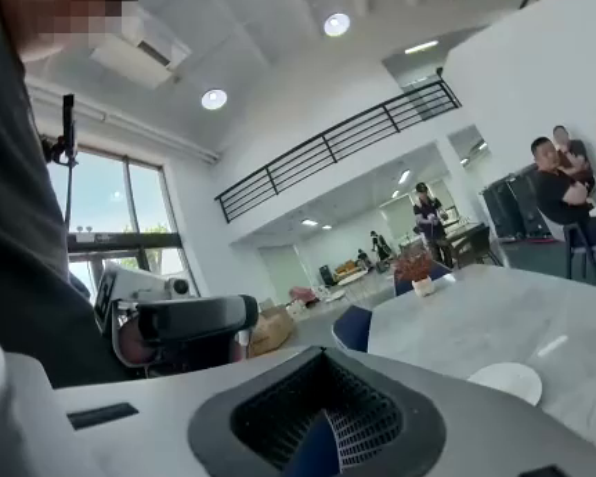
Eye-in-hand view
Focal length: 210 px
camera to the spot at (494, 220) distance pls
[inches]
~107 in.
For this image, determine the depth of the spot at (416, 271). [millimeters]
~844 mm.
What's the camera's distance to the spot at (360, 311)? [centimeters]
~98 cm.
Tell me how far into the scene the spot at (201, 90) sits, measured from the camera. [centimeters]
~419 cm.
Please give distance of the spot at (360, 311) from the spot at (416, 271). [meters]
~0.34 m.
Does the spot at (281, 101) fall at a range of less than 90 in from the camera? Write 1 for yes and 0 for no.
0
